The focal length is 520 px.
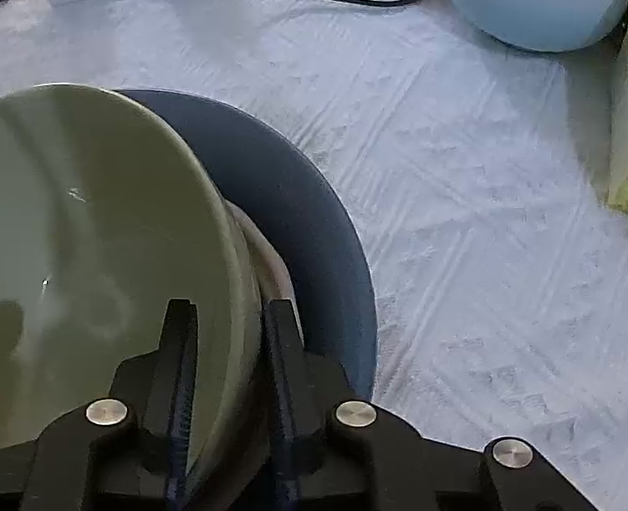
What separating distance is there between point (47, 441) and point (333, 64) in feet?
0.82

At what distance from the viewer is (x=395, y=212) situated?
22.2 cm

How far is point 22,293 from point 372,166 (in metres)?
0.16

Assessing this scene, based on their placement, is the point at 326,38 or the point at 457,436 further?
the point at 326,38

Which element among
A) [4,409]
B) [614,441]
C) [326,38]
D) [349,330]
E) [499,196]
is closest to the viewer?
[349,330]

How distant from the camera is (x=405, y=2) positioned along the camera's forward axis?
294 mm

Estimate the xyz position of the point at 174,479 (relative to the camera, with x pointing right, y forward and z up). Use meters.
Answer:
(-0.020, 0.072, -0.035)

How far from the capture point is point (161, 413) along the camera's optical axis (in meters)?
0.08

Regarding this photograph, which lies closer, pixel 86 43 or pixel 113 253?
pixel 113 253

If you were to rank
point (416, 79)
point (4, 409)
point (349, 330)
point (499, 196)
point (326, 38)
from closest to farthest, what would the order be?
point (349, 330), point (4, 409), point (499, 196), point (416, 79), point (326, 38)

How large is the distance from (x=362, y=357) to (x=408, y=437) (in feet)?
0.11

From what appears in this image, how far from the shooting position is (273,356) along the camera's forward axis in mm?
97

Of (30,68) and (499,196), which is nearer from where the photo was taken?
(499,196)

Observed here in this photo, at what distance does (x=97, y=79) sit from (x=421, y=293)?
0.23 meters

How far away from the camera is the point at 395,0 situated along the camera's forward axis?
294 mm

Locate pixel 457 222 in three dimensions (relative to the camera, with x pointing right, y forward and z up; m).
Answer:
(0.062, 0.216, 0.013)

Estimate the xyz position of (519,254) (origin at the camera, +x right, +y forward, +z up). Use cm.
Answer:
(8.7, 20.6, -0.2)

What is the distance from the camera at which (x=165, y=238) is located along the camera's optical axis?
14.4cm

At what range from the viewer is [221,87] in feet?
0.89

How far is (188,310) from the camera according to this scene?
114 millimetres

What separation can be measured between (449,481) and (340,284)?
0.06m

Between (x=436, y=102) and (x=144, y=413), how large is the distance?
0.22 meters

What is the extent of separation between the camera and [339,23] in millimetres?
290
